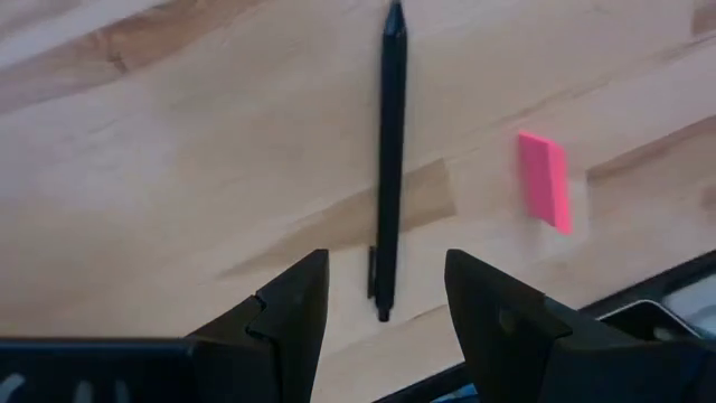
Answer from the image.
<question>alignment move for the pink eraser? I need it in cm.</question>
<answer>7.5 cm right, 1.0 cm up.</answer>
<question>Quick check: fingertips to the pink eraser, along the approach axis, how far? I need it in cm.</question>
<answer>6.4 cm.</answer>
